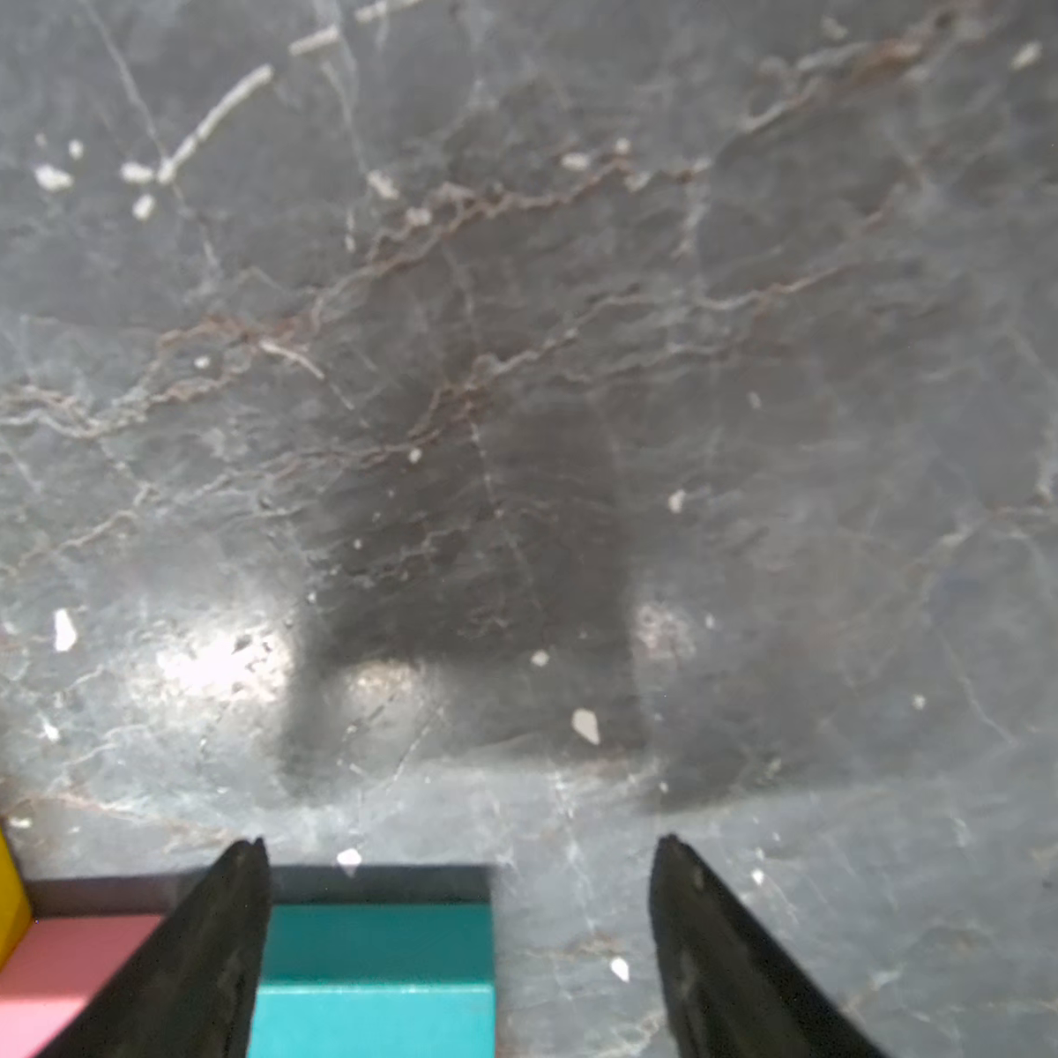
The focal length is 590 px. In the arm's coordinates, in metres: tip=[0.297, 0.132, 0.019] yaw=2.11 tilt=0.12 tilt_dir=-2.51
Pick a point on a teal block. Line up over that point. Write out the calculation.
Teal block: pixel (377, 972)
Going straight down, the gripper lands at: (477, 812)
Gap right in the picture ≈ -0.017 m
Gap up in the picture ≈ -0.024 m
Picture right, in the arm's axes = (cos(yaw), sin(yaw)) = (cos(2.11), sin(2.11)) = (-0.513, 0.858)
Picture up, in the arm's axes = (-sin(yaw), cos(yaw)) = (-0.858, -0.513)
Move = gap right × picture right + gap up × picture up = -0.017 × (-0.513, 0.858) + (-0.024) × (-0.858, -0.513) = (0.029, -0.002) m
Target = tip + move = (0.297, 0.132) + (0.029, -0.002) = (0.326, 0.130) m
Distance to move = √(0.029² + (-0.002)²) = 0.029 m
Lined up before the move (within 0.02 m)? 0.029 ≥ 0.02, so no
